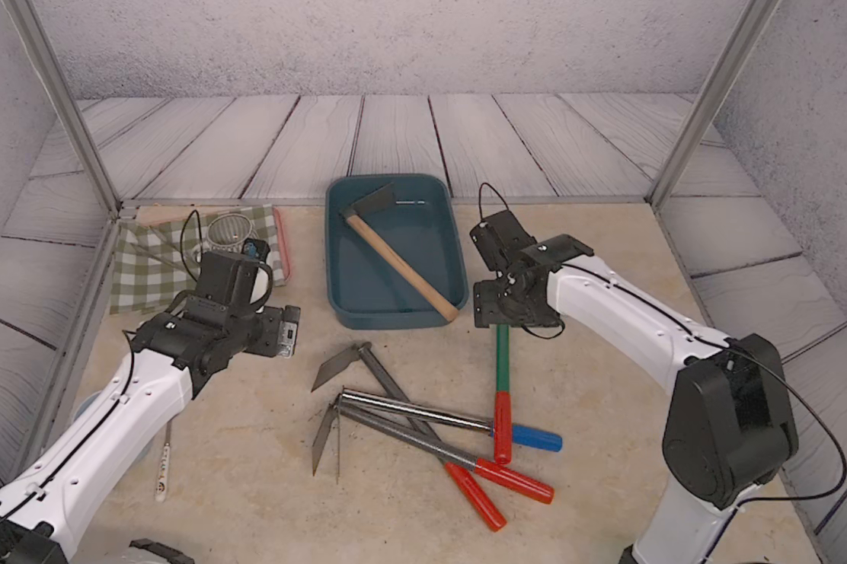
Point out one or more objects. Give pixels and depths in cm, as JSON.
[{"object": "blue handle metal hoe", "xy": [535, 438], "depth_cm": 86.7}]
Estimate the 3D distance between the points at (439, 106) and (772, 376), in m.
0.746
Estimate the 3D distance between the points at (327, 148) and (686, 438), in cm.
83.4
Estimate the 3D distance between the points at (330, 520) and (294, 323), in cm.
30.6
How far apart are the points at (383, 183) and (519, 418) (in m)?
0.526
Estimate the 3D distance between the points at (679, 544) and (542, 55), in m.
0.773
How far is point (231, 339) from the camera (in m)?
0.613
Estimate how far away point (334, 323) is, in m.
1.025
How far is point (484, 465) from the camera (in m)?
0.829
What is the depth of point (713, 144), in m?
1.087
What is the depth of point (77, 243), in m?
1.140
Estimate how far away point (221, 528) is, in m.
0.823
